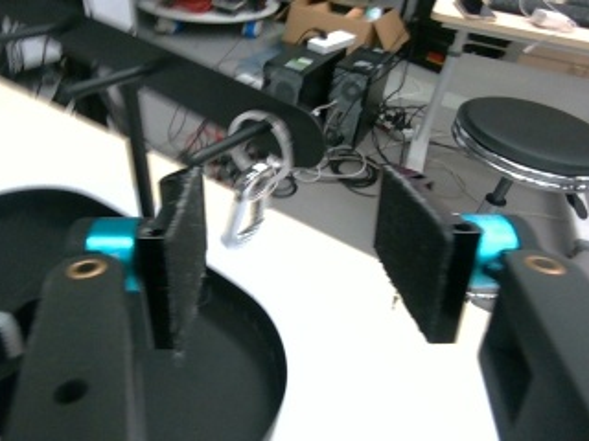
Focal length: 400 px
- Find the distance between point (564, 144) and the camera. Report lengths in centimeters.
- Roughly 83.4 cm.
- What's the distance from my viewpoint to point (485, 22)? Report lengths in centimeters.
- Maybe 102.0 cm.
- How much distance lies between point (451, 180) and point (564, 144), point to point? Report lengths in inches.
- ~32.2 in
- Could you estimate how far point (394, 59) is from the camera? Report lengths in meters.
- The depth is 1.721 m.
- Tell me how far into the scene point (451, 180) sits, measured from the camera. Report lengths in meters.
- About 1.647 m.
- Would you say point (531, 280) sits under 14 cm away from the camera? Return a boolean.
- true
